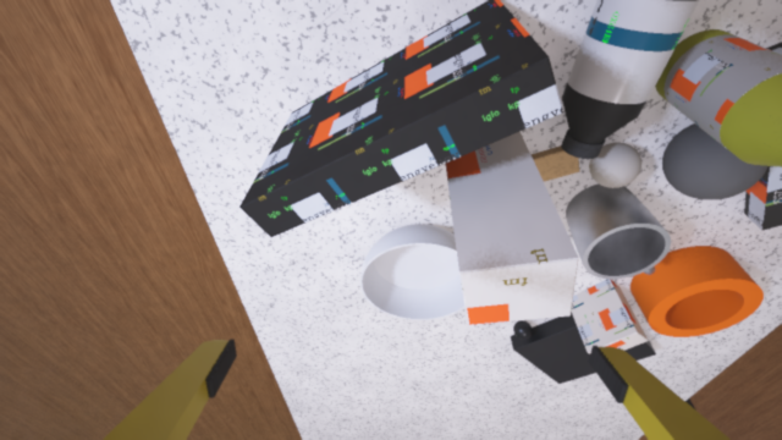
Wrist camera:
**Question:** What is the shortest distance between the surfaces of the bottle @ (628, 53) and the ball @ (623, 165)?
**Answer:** roughly 1.2 cm

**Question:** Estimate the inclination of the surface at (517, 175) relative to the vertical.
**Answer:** roughly 0°

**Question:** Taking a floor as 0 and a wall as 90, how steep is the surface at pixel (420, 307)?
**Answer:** roughly 80°

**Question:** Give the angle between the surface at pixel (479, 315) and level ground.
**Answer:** roughly 0°

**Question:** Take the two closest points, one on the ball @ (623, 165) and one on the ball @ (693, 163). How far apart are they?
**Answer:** roughly 1.7 cm

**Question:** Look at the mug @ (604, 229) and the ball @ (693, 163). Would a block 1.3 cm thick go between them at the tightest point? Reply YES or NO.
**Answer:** YES

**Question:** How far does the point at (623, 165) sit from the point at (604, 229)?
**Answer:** roughly 5.6 cm

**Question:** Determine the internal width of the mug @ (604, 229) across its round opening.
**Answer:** roughly 6.4 cm

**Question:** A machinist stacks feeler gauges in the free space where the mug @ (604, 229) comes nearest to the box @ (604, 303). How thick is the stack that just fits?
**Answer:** roughly 6.3 cm

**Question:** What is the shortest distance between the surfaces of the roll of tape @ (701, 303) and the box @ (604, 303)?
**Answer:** roughly 1.3 cm

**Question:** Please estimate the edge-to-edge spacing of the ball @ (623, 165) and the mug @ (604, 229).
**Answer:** roughly 1.2 cm

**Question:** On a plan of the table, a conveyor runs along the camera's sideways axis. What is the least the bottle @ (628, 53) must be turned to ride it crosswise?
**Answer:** roughly 0°

